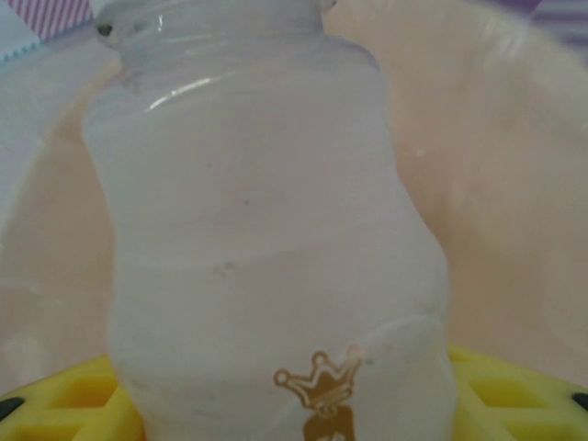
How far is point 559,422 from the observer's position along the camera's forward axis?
0.055m

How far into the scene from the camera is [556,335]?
24.0cm

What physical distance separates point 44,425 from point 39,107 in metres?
0.509

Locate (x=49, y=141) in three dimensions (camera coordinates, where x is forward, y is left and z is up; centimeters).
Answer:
(43.9, 29.5, 9.9)

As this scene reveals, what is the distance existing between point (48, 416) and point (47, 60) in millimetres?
542

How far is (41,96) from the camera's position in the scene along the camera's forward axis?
0.450 metres

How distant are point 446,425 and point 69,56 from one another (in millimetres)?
566

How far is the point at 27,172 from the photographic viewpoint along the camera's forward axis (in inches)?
16.97

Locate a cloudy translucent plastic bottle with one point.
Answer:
(266, 230)

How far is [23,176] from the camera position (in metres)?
0.430

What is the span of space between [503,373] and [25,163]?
0.523 m

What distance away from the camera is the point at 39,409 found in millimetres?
60

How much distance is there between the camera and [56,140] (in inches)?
17.32

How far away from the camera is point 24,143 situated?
1.437ft

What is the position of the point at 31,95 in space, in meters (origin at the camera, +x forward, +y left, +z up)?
(0.450, 0.325, 0.160)
